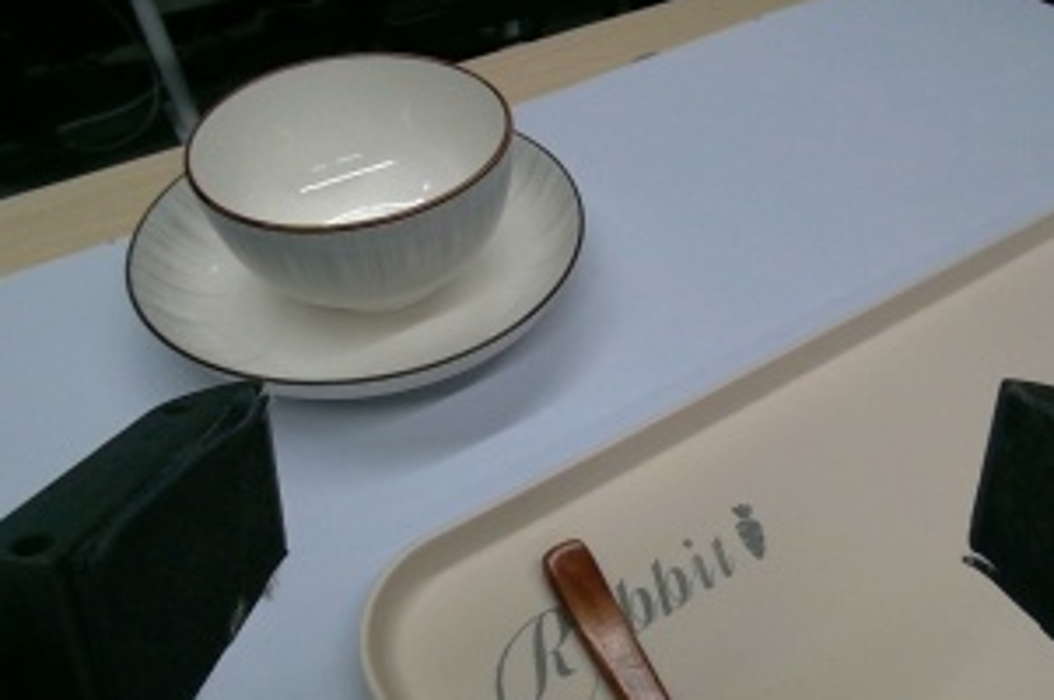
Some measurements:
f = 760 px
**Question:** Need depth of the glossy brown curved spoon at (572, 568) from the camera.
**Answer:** 23.3 centimetres.

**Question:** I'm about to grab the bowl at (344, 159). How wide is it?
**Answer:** 10.9 centimetres.

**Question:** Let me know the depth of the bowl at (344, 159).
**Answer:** 31.2 centimetres.

